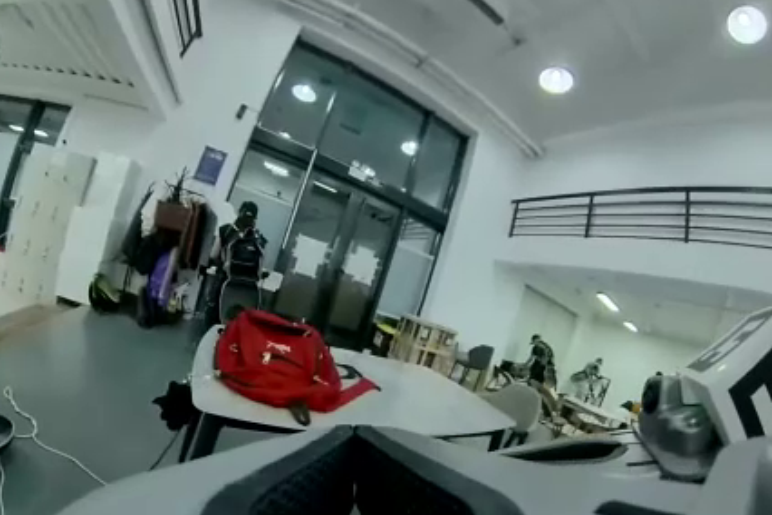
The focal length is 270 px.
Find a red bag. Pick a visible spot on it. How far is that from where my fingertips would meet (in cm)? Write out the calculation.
Where the fingertips would meet: at (369, 421), depth ≈ 11.0 cm
Red bag: at (281, 363), depth ≈ 72.4 cm
Ahead = object depth - fingertip depth = 72.4 - 11.0 = 61.4 cm
Right of the fingertips ≈ -19.4 cm
Down from the fingertips ≈ 13.2 cm
Total distance = √(ahead² + right² + down²) = √(61.4² + (-19.4)² + 13.2²) = 65.7 cm
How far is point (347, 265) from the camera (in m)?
4.150
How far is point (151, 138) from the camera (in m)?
2.614
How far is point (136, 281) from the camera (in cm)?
257.9
